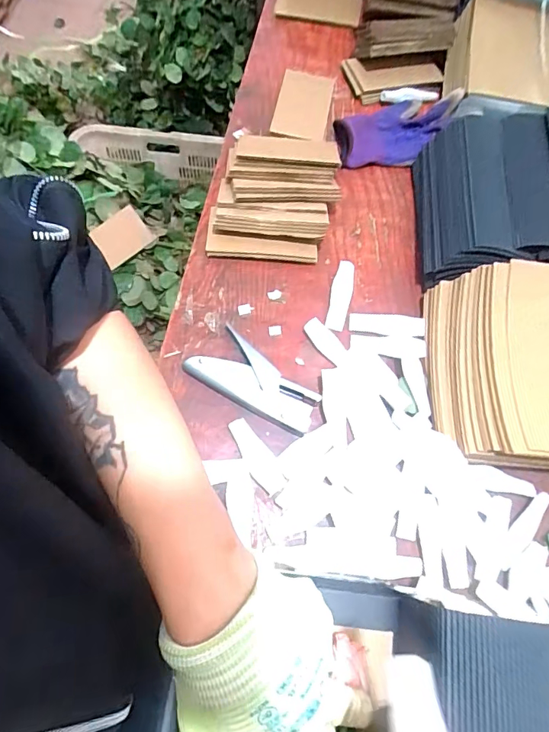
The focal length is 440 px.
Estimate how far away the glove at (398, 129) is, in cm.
63.9
